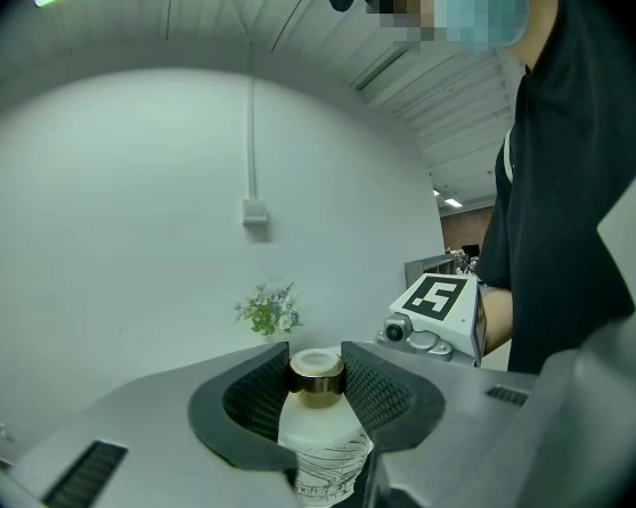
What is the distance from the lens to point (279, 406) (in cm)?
8.5

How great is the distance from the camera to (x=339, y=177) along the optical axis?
0.96 metres

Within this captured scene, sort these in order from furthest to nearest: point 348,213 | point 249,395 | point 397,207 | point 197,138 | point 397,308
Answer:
point 397,207, point 348,213, point 197,138, point 397,308, point 249,395

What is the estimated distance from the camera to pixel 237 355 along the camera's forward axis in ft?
0.27

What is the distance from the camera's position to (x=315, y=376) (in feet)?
0.29

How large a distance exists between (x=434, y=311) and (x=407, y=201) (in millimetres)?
1480

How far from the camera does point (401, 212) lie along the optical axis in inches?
50.42

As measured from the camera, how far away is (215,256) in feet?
1.91

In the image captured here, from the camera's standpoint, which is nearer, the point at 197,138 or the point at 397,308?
the point at 397,308

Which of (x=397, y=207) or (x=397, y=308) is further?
(x=397, y=207)

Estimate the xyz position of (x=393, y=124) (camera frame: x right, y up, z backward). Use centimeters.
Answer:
(80.5, 138.3, -151.6)

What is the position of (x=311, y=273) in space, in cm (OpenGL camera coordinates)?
(-2.9, -9.2, -78.8)

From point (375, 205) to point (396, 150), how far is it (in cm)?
78.9

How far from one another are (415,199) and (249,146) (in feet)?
4.70

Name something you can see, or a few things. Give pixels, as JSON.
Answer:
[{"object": "bottle", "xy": [321, 433]}]

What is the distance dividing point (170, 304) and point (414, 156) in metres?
2.32

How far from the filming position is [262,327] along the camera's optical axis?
58.3cm

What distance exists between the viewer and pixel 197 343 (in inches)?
19.73
